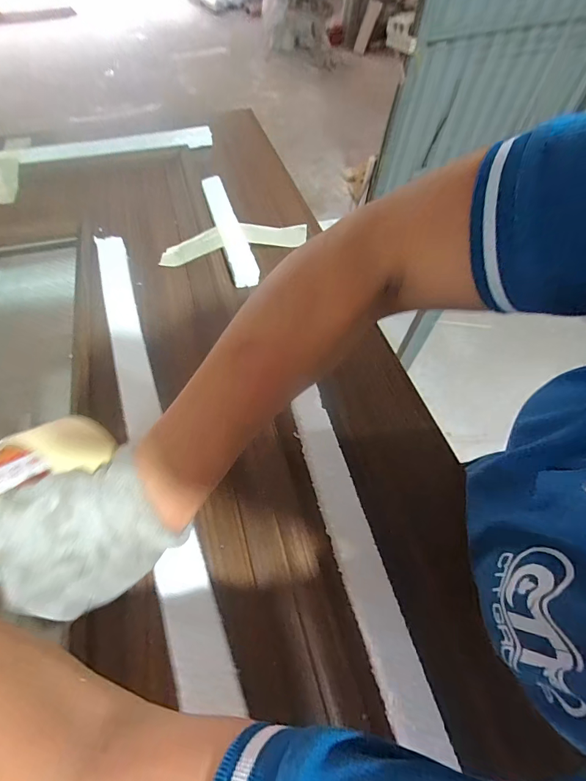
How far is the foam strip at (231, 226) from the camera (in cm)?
51.1
